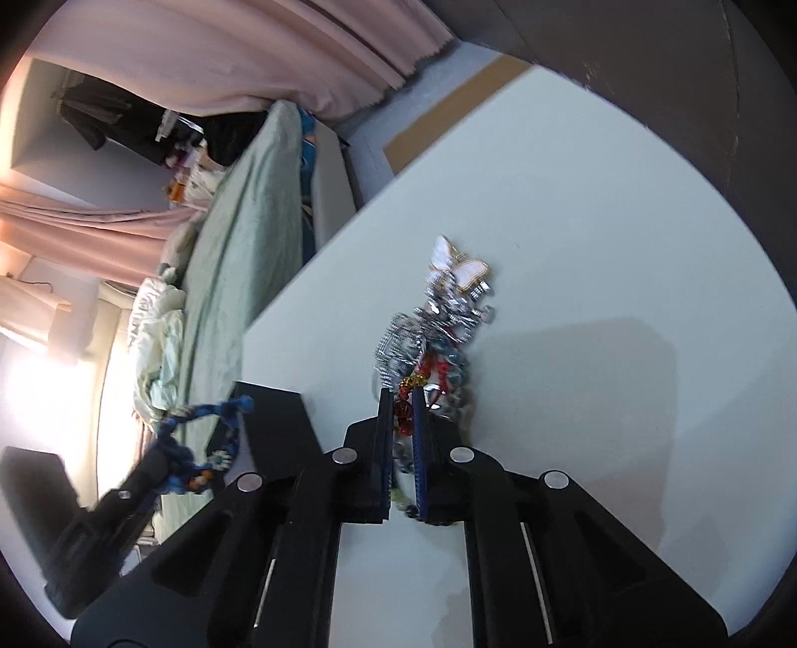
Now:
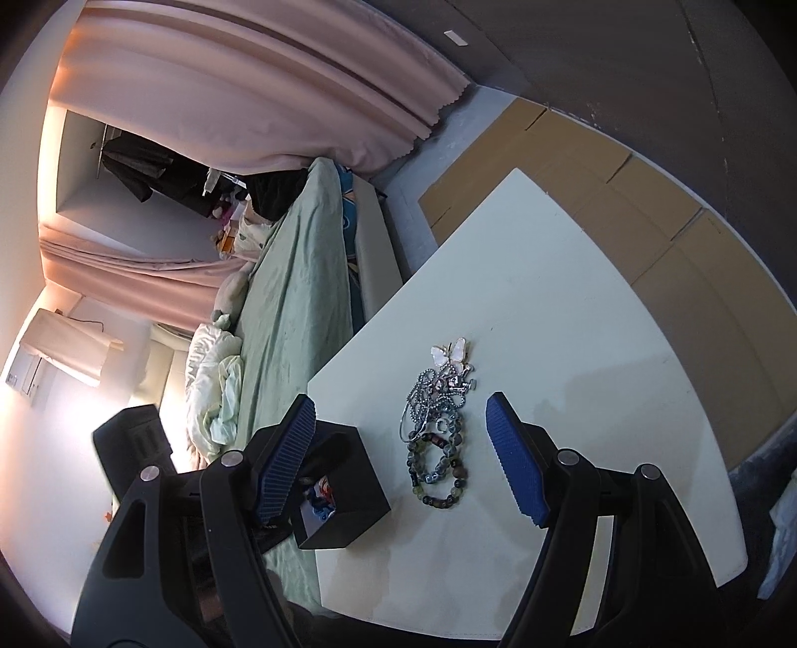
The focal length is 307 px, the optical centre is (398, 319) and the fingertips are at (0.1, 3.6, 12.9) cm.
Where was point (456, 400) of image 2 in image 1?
[458, 334]
